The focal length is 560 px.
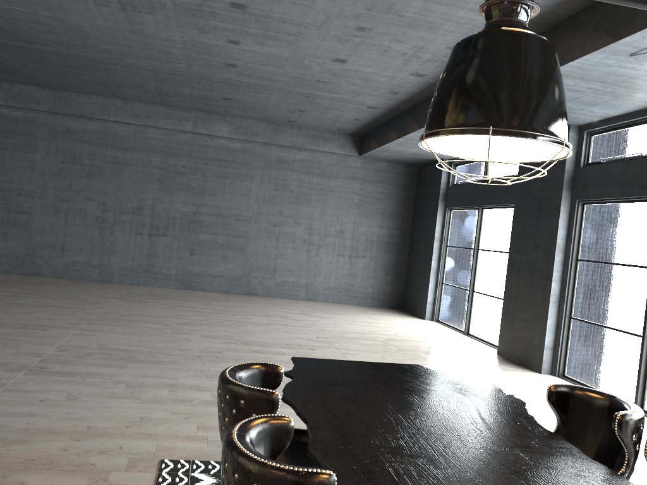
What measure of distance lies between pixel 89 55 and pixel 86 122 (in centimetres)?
383

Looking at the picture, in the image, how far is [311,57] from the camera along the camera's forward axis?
27.4 feet

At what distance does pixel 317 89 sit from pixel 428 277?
543 centimetres

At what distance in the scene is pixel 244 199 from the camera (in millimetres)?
13909

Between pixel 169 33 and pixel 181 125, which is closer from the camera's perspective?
pixel 169 33

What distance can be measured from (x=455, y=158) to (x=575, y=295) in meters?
5.31

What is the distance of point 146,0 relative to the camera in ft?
22.5

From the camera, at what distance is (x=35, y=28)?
27.8 ft

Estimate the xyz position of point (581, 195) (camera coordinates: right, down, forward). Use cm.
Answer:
(383, -61, 832)

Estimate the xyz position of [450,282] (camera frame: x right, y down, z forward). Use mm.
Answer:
(2878, 1035, 12667)

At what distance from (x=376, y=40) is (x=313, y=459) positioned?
629 centimetres

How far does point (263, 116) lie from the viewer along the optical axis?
520 inches

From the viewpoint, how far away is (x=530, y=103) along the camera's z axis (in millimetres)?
2081

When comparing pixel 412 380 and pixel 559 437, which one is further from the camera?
pixel 412 380

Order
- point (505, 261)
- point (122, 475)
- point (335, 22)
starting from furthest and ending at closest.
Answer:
1. point (505, 261)
2. point (335, 22)
3. point (122, 475)

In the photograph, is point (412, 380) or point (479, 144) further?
point (412, 380)

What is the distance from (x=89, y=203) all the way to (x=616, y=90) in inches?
440

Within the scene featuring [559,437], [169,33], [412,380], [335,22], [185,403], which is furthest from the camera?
[169,33]

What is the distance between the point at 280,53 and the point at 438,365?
5188mm

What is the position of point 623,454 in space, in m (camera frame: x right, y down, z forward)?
(1.37, 0.99, 2.56)

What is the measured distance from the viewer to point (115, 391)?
5394mm

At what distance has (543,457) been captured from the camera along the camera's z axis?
232cm

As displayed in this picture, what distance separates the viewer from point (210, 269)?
13.8 meters
